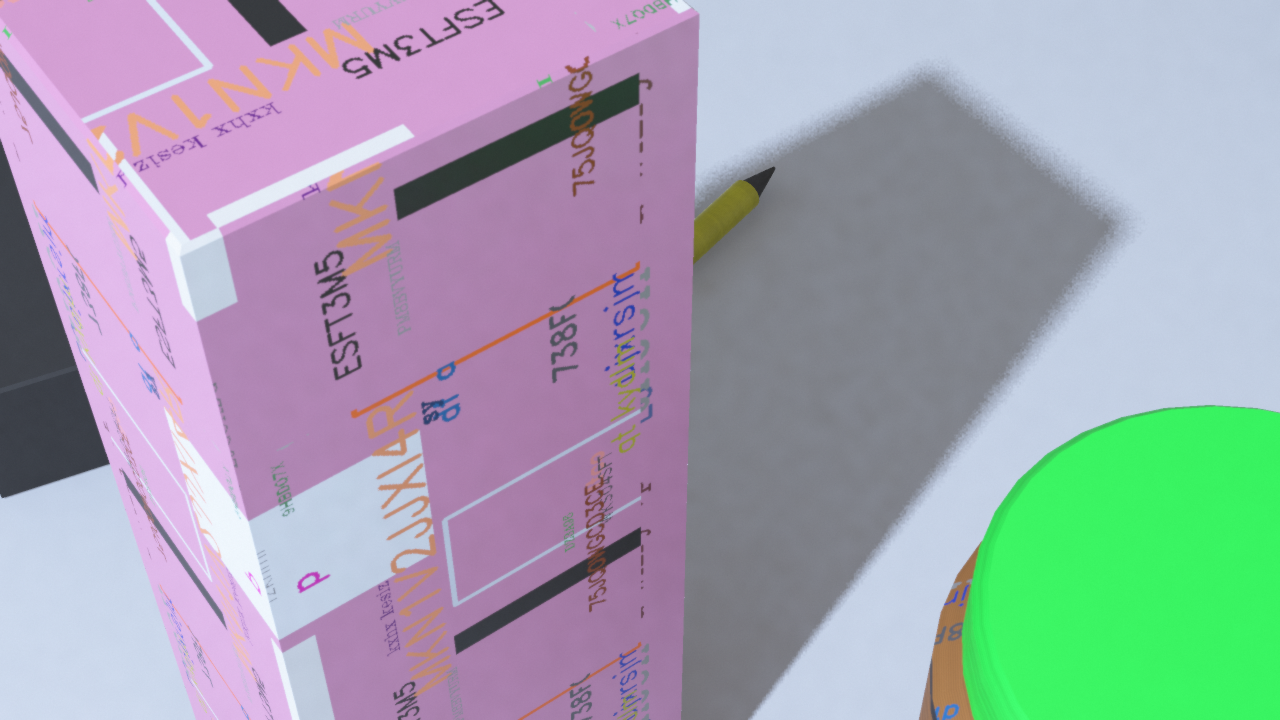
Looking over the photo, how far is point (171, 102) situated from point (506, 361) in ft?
0.199

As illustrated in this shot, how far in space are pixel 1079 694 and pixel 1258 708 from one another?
2.3cm

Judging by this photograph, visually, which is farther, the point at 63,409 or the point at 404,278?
the point at 63,409

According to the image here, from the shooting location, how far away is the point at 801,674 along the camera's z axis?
0.432 m

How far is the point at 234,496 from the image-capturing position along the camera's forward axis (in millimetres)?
259

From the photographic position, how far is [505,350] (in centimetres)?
26.9

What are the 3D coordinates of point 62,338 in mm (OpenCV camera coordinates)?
(-134, -5, 450)

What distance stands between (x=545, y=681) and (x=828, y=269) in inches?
8.10

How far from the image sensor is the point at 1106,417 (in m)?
0.481

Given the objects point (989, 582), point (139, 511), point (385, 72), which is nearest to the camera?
point (385, 72)

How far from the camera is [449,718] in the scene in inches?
12.79

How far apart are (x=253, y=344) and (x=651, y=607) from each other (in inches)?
4.96

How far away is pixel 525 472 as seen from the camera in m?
0.292

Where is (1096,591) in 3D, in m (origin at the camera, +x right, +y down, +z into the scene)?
(0.062, 0.032, 0.264)

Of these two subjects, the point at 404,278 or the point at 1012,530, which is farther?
the point at 1012,530

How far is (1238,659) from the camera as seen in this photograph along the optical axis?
25.7cm

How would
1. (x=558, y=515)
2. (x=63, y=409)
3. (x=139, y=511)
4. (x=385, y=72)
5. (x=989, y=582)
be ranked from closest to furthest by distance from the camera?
(x=385, y=72) → (x=989, y=582) → (x=558, y=515) → (x=139, y=511) → (x=63, y=409)

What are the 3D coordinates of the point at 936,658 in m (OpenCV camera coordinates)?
(0.043, 0.043, 0.280)

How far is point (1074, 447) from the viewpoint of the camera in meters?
0.281

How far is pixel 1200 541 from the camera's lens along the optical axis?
270mm

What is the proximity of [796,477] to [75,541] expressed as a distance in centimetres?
17.2

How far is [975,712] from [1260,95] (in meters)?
0.347
